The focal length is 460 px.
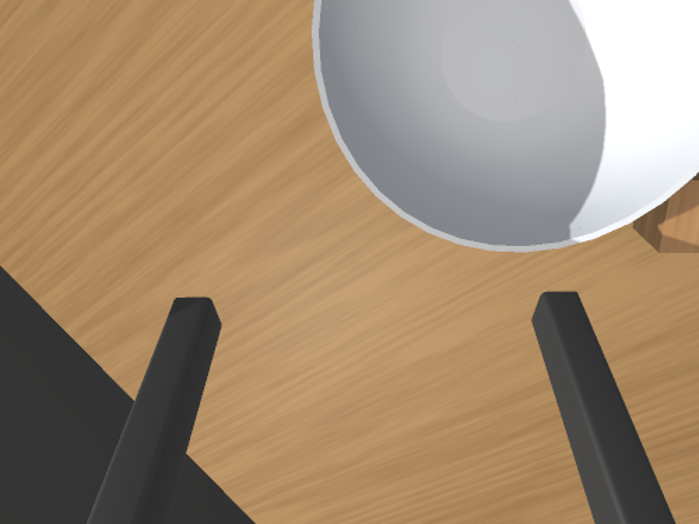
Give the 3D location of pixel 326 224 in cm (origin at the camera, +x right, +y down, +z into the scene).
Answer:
(-1.4, -2.4, 29.1)

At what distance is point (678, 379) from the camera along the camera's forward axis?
0.28 meters

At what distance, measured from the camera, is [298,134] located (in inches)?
10.69

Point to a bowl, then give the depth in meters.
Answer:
(540,64), 0.226 meters

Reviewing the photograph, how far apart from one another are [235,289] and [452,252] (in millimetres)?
151

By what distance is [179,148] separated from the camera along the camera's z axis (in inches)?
11.45

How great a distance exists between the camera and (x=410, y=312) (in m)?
0.30

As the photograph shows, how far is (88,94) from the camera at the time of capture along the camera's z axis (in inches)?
11.36

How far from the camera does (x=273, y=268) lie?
312 mm

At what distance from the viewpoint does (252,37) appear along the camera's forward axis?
10.03 inches

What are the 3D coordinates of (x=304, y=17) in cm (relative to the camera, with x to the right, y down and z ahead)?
(-2.4, -13.0, 24.5)

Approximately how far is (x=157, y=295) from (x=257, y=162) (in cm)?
13.1

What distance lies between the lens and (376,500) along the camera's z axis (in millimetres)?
382

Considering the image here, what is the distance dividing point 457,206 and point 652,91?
10.3 cm
